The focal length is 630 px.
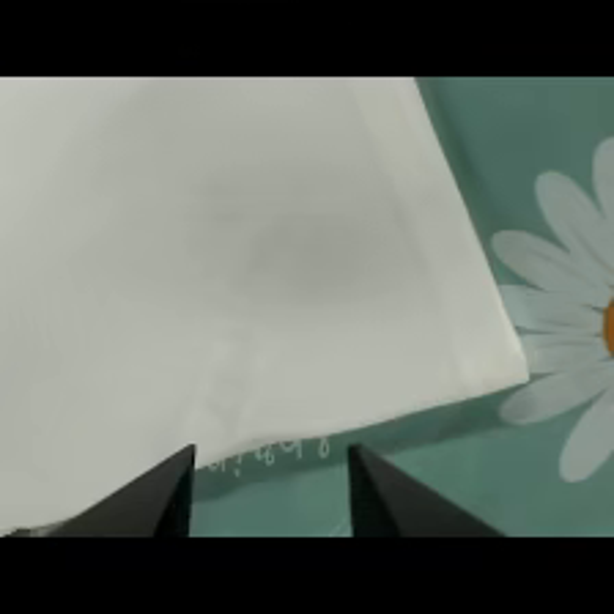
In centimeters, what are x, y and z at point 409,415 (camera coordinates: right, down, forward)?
(5.8, 3.0, 25.3)

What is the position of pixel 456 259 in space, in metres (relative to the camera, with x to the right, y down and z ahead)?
(0.070, -0.030, 0.231)

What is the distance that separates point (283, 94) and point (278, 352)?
0.11m

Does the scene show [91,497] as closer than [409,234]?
No

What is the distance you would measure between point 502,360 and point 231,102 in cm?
15.1

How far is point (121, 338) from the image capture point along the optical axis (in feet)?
1.06

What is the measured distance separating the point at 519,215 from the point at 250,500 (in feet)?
0.58

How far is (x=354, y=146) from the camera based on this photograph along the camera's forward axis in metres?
0.24

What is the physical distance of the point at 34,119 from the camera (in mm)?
321

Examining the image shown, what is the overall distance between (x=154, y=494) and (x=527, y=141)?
16.5cm

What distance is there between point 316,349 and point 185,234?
8.2 centimetres

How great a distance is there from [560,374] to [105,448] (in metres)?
0.23

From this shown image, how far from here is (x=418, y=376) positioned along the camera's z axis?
0.25 meters

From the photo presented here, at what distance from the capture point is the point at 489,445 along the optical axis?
23.9cm

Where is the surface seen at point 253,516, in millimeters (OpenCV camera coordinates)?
(-6, 85, 303)

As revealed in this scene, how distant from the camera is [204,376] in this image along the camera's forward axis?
30.3 cm

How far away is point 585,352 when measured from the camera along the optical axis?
0.705 feet

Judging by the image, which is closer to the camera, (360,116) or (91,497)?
(360,116)

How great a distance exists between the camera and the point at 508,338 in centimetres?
22.8

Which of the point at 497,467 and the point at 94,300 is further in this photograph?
the point at 94,300

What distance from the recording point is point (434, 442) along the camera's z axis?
250mm
